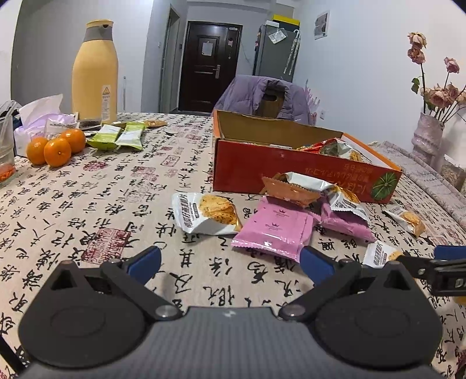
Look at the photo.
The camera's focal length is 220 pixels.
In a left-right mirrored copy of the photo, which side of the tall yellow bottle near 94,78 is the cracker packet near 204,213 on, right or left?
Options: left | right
left
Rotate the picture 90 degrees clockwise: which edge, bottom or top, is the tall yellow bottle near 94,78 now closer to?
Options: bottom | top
top
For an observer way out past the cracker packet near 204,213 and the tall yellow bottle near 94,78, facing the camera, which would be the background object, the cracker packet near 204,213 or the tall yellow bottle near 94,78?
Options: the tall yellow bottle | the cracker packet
the cracker packet
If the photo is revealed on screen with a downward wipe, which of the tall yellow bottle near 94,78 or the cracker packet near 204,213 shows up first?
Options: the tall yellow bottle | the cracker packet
the tall yellow bottle
